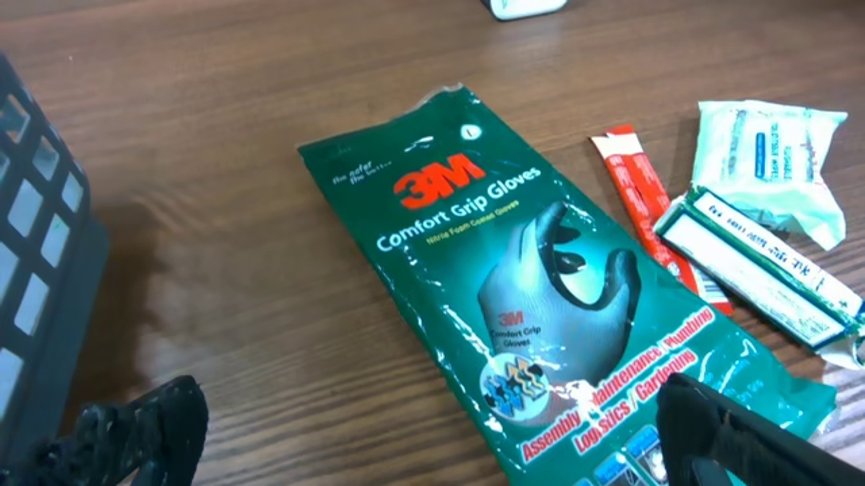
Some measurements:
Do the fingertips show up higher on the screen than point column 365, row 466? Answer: Yes.
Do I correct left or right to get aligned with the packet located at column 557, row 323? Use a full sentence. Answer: To bring the tool in line with the packet located at column 557, row 323, nudge it right.
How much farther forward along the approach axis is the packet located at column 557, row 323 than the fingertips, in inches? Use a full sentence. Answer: The fingertips would draw even with the packet located at column 557, row 323 after a forward move of 4 inches.
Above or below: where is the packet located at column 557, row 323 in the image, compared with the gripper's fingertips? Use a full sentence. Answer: The packet located at column 557, row 323 appears above the gripper's fingertips in the image.
